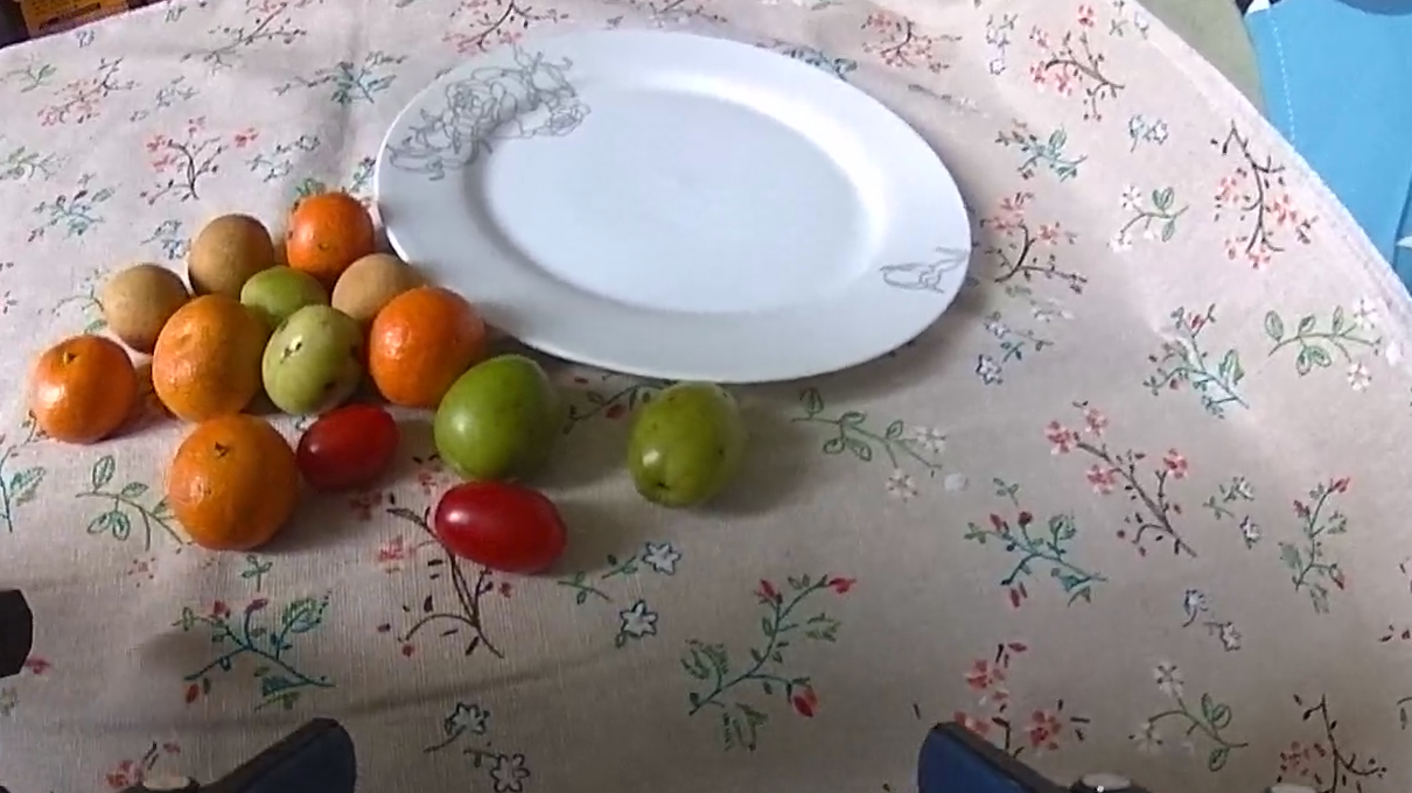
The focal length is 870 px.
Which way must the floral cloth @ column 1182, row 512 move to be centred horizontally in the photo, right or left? left
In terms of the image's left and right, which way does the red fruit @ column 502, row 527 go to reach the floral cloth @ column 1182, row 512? right
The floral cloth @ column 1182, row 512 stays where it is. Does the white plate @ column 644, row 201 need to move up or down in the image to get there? down
